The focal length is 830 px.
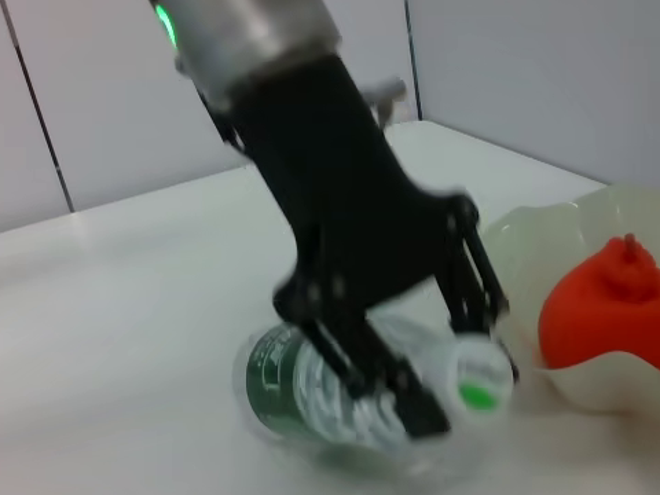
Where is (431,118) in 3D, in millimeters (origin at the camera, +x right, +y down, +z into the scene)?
(116, -147, 956)

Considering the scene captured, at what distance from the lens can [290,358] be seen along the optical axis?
1.207 feet

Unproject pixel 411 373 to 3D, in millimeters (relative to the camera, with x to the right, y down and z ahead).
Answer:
(30, 46, 300)

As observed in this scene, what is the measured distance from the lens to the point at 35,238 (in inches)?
31.53

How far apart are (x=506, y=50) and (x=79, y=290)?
435 mm

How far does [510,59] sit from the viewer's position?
774 millimetres

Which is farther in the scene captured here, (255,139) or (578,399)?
(578,399)

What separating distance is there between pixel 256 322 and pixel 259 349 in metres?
0.172

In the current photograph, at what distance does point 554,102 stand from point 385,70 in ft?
0.871

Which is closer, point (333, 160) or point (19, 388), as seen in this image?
point (333, 160)

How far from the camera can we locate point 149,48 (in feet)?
2.804

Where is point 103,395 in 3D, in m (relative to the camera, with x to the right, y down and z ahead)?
(-0.138, 0.091, 0.517)

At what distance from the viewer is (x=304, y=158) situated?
293 mm

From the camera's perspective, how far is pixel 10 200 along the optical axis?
2.805 ft

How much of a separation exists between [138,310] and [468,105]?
1.402 feet

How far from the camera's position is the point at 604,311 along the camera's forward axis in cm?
40.6

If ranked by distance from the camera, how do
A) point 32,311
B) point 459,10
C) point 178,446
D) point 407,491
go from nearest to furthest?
1. point 407,491
2. point 178,446
3. point 32,311
4. point 459,10

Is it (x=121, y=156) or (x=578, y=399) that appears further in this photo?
(x=121, y=156)

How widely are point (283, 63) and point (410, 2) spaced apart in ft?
2.210

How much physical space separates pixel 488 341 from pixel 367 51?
2.197ft

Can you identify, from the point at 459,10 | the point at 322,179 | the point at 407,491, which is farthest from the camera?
the point at 459,10

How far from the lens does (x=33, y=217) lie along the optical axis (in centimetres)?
86.8

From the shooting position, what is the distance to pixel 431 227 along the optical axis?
11.86 inches
